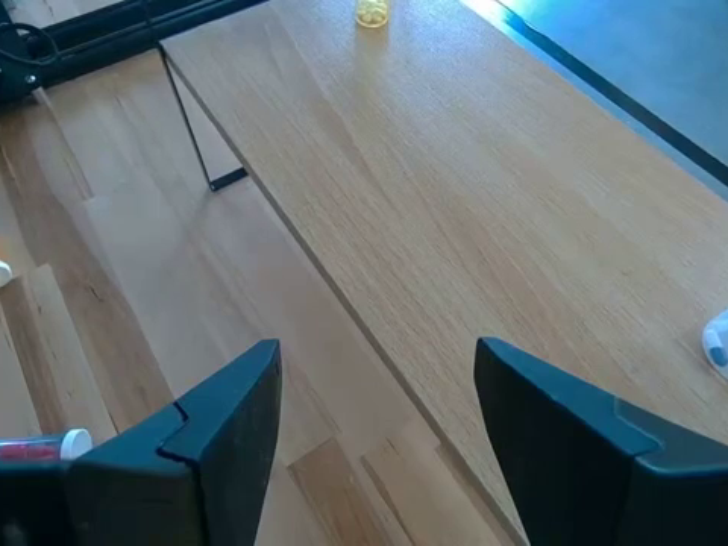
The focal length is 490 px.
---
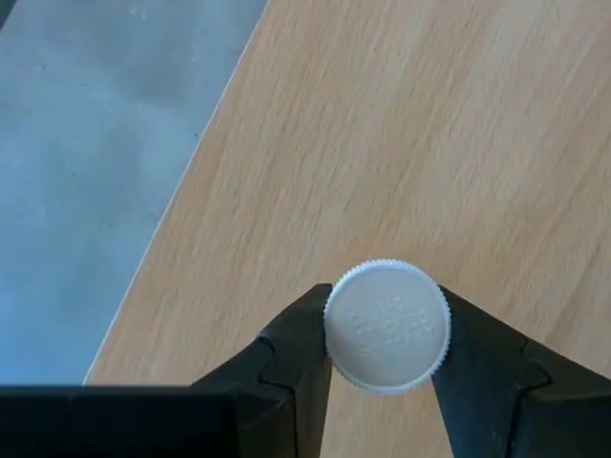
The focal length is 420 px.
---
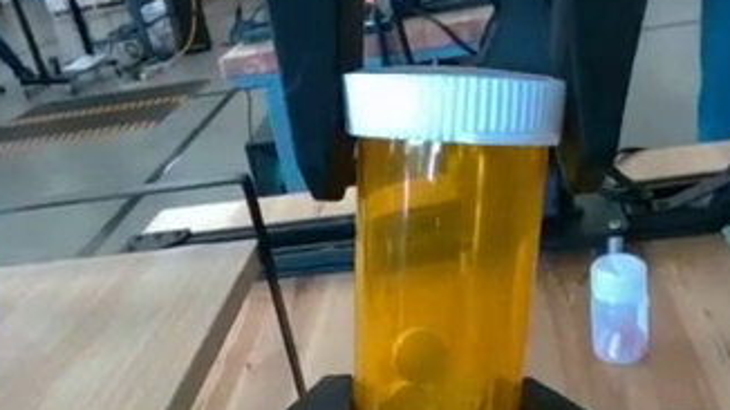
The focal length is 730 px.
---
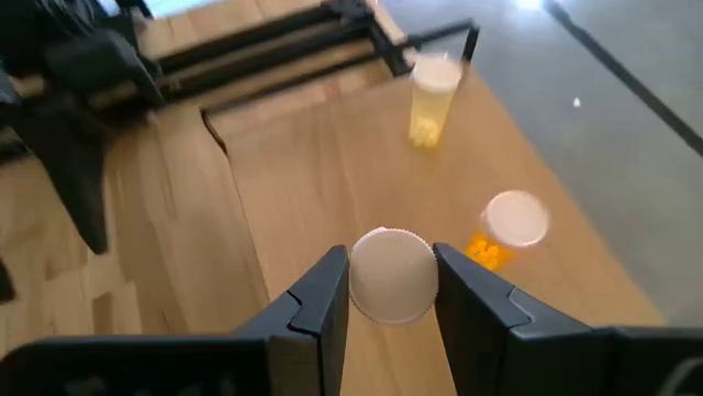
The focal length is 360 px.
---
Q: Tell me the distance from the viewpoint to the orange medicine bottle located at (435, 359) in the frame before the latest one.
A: 8.7 cm
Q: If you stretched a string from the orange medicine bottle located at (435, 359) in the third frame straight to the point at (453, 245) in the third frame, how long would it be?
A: 1.4 cm
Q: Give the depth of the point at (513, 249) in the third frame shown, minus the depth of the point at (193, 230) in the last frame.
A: -29.6 cm
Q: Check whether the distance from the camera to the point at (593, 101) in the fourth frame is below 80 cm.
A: No
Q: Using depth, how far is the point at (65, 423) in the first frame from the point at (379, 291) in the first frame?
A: 25.7 cm
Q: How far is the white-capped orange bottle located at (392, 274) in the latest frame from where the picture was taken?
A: 9.8 cm
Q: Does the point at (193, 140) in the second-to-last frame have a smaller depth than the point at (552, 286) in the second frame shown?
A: No
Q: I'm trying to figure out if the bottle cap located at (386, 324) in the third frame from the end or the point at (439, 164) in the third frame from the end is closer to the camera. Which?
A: The bottle cap located at (386, 324) in the third frame from the end
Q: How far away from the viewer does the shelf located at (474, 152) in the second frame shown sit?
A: 14.3 cm
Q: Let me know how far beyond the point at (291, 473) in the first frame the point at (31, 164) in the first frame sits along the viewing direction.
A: 12.5 cm
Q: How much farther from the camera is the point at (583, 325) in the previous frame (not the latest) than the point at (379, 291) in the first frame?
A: 25.5 cm
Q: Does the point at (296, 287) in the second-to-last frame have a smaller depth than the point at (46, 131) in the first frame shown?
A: No
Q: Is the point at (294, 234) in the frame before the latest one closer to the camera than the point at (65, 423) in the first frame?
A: No
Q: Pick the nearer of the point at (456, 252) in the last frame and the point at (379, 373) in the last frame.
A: The point at (456, 252) in the last frame
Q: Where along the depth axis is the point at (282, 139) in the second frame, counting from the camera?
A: 15.6 cm
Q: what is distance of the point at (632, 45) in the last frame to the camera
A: 160.9 cm
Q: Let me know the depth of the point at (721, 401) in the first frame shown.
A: 20.8 cm
